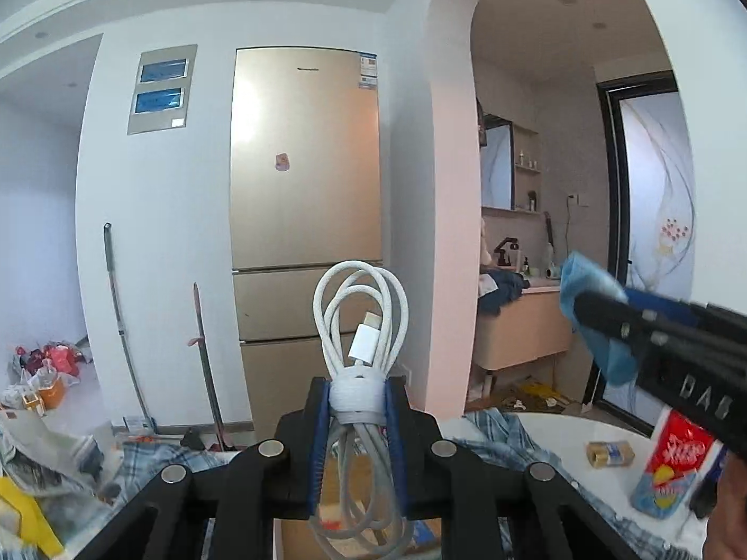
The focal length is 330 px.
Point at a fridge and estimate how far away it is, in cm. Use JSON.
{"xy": [304, 141], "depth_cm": 98.5}
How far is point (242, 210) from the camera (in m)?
0.978
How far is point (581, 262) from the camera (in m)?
0.139
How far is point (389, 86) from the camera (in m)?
1.485
